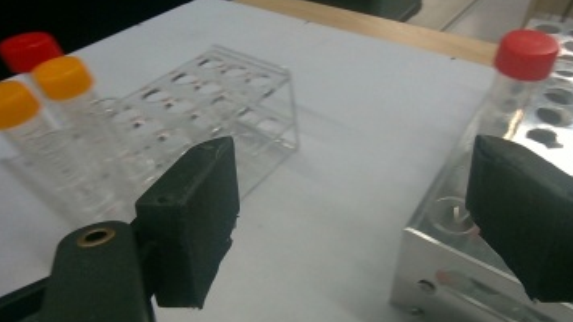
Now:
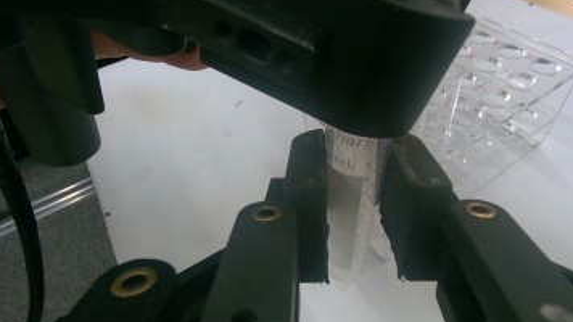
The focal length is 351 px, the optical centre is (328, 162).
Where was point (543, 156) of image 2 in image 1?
[301, 156]
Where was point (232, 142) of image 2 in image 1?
out of view
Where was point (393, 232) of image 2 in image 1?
on the gripper
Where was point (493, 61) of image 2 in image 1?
[216, 83]
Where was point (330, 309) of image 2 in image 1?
out of view
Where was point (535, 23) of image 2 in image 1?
[308, 38]
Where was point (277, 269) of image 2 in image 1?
on the gripper
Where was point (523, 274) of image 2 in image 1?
on the gripper
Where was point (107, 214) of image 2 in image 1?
out of view
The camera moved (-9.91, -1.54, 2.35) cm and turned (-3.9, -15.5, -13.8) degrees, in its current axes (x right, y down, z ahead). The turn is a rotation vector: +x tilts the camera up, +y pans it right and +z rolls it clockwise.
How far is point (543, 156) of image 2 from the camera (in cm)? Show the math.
Match in image 1: (301, 156)
Lens distortion: small
Without the rotation = (301, 156) rotated by (3.9, 15.5, 13.8) degrees = (401, 137)
Disparity in x = 401 - 543 = -142 px
Pixels from centre = 401 - 328 = 73 px
Depth = (focal length * move right - pixels from centre * move ahead) / disparity = (351 * (-9.91) - 73 * 2.35) / (-142) = (-3478.41 - 171.55) / (-142) = -3649.96 / (-142) = 25.7 cm
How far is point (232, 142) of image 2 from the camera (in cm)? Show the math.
Match in image 1: out of view, so can't triangulate
Depth by eye ~ 28.6 cm
